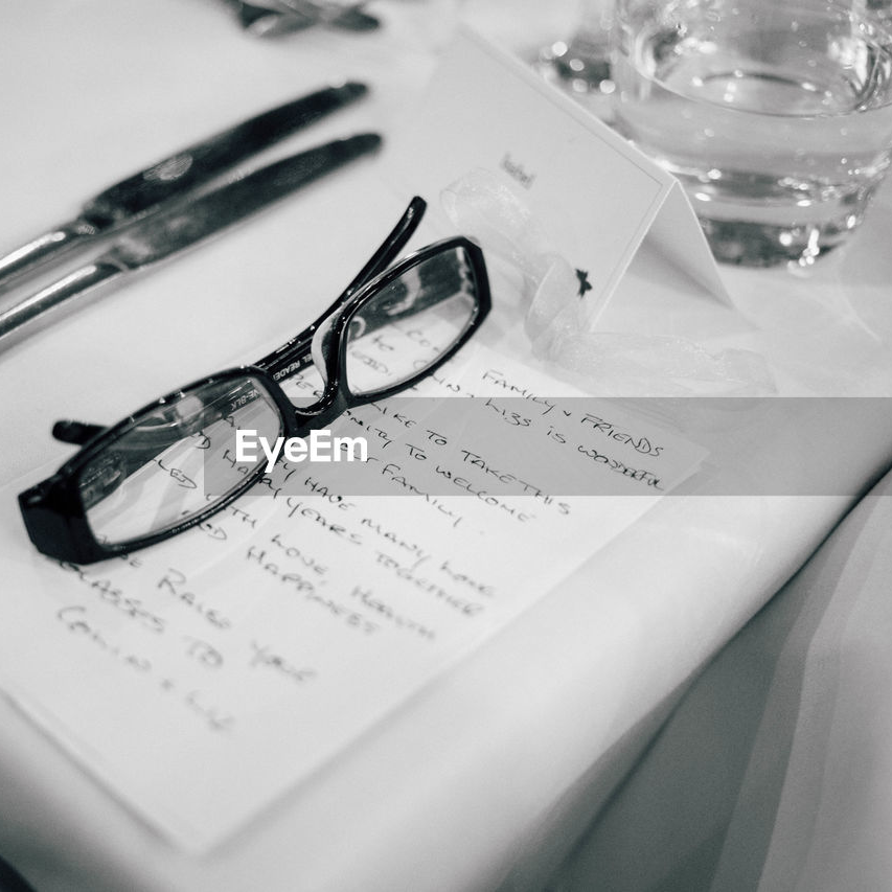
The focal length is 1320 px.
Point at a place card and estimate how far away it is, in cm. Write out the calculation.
Position in the image: (551, 169)
Edge pixels: (428, 86), (728, 295)
Size in the image = sqrt((728 - 428)^2 + (295 - 86)^2) = 366 px
Physical size: about 11.3 cm
Depth = focal length * physical size / size in the image = 1320 * 11.3 / 366 = 40.8 cm
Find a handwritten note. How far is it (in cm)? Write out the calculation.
Position in the image: (291, 591)
Edge pixels: (3, 691), (700, 450)
Size in the image = sqrt((700 - 3)^2 + (691 - 450)^2) = 737 px
Physical size: about 17.3 cm
Depth = focal length * physical size / size in the image = 1320 * 17.3 / 737 = 31.0 cm
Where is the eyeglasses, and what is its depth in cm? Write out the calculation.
Position in the image: (256, 407)
Edge pixels: (36, 544), (481, 262)
Size in the image = sqrt((481 - 36)^2 + (544 - 262)^2) = 527 px
Physical size: about 13.6 cm
Depth = focal length * physical size / size in the image = 1320 * 13.6 / 527 = 34.1 cm
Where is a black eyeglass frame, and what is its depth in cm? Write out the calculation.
Position in the image: (284, 362)
Edge pixels: (31, 539), (481, 253)
Size in the image = sqrt((481 - 31)^2 + (539 - 253)^2) = 533 px
Physical size: about 13.6 cm
Depth = focal length * physical size / size in the image = 1320 * 13.6 / 533 = 33.7 cm
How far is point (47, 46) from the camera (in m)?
0.511
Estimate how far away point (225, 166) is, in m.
0.448
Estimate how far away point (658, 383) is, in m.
0.371
